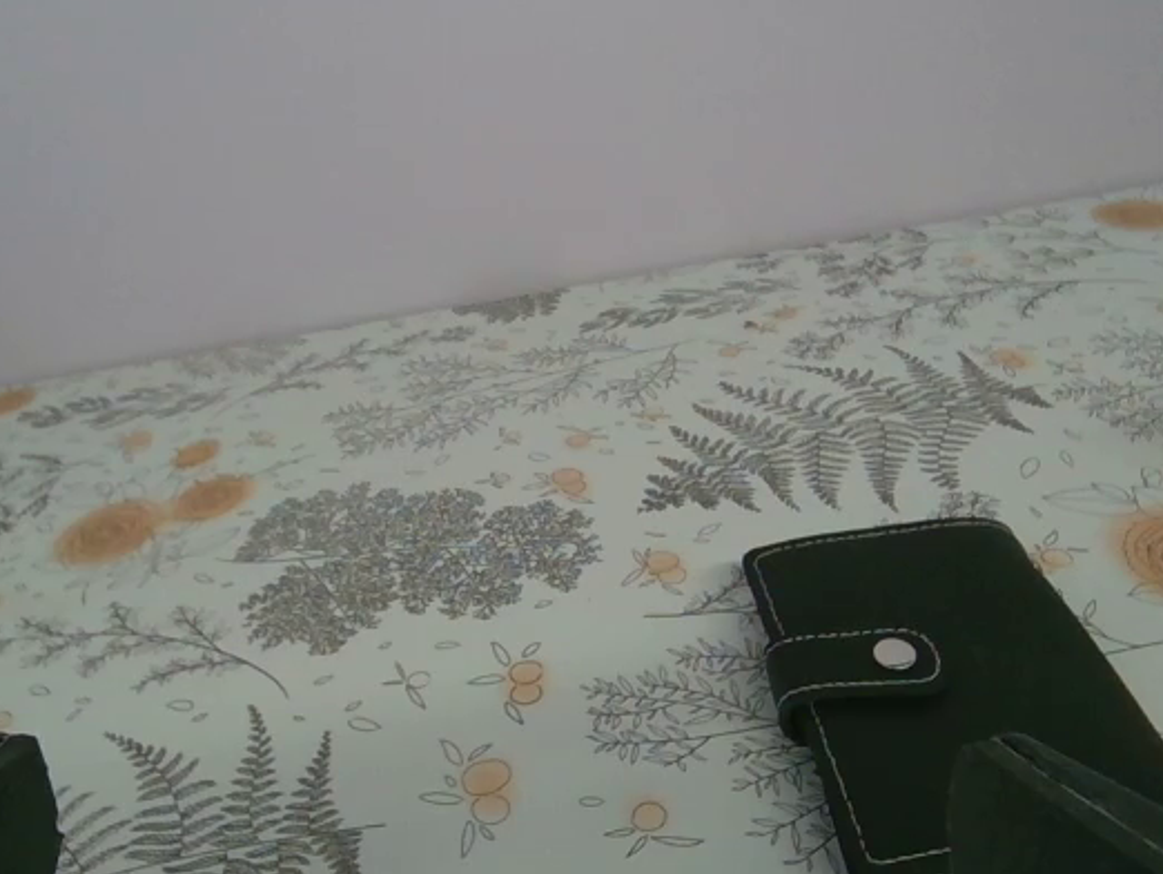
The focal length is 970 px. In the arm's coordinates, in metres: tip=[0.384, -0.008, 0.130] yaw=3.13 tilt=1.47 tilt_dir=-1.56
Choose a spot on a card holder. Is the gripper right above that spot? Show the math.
Card holder: pixel (930, 652)
Spot straight below the gripper: below the image
Offset right in the image: about 0.089 m
Offset up in the image: about 0.110 m
Image right, in the arm's axes = (cos(yaw), sin(yaw)) = (cos(3.13), sin(3.13)) = (-1.000, 0.012)
Image up, in the arm's axes = (-sin(yaw), cos(yaw)) = (-0.012, -1.000)
Move = offset right * image right + offset up * image up = 0.089 * (-1.000, 0.012) + 0.110 * (-0.012, -1.000) = (-0.090, -0.109) m
Goal = tip + move = (0.384, -0.008) + (-0.090, -0.109) = (0.294, -0.117) m
Distance to move = sqrt((-0.090)^2 + (-0.109)^2) = 0.141 m
Lined up (within 0.02 m)? 0.141 >= 0.02, so no
